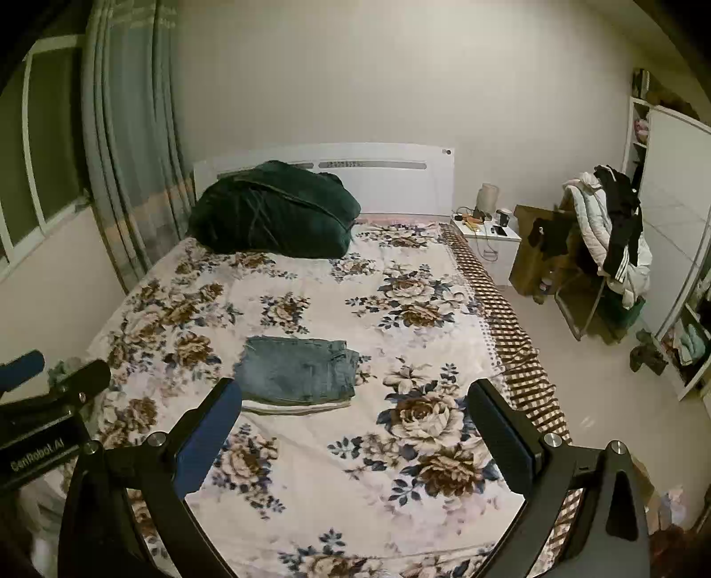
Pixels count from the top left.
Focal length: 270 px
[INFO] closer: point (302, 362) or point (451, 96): Point (302, 362)
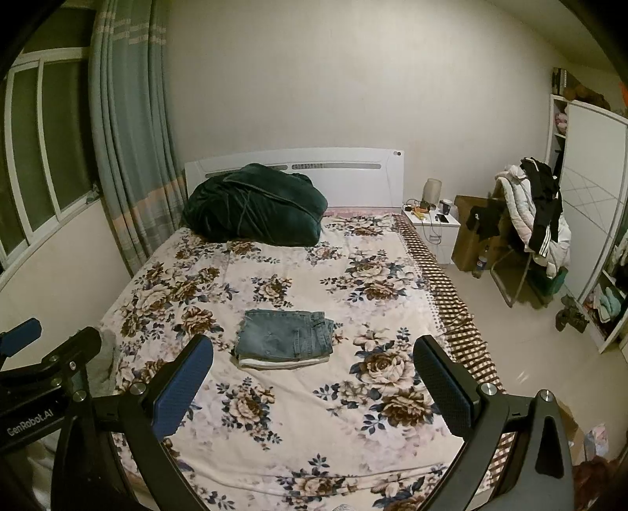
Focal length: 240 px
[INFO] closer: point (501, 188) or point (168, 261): Point (168, 261)
